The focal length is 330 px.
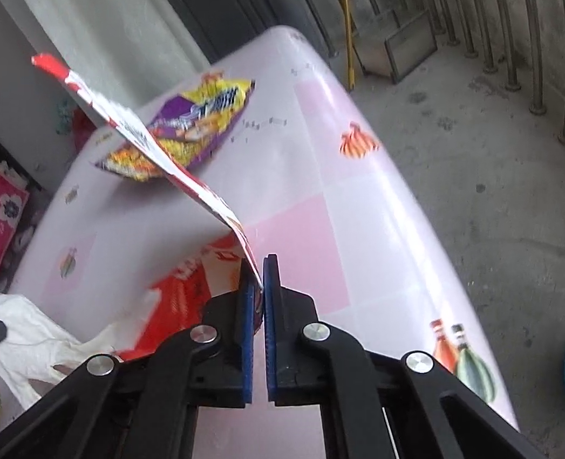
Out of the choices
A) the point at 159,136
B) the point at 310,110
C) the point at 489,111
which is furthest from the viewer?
the point at 489,111

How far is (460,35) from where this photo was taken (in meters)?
1.084

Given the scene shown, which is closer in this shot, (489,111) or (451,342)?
(451,342)

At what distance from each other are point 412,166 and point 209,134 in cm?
66.0

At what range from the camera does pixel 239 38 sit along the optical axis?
0.938 meters

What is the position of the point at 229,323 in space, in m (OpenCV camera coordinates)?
(-0.014, 0.026, 0.089)

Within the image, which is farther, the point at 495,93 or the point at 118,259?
the point at 495,93

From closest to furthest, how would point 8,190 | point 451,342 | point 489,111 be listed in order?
point 451,342
point 489,111
point 8,190

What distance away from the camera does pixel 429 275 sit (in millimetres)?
177

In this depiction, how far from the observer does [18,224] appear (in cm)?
187.5

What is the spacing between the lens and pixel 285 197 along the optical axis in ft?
0.889

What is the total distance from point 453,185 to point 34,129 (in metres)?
2.337

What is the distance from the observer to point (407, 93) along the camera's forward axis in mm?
1080

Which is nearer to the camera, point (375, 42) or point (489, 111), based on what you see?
point (489, 111)

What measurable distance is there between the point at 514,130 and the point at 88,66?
1258 millimetres

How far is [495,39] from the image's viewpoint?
2.736 ft

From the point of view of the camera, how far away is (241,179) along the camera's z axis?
1.038ft

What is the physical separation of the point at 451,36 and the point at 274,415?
153.1cm

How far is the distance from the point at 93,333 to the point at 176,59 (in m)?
0.892

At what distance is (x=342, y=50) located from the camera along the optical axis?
4.924 feet

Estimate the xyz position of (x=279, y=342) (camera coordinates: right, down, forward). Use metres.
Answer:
(0.000, 0.029, 0.082)

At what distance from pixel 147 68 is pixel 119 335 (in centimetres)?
90.8

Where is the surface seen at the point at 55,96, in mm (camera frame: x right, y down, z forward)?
(-1361, -766, 1533)
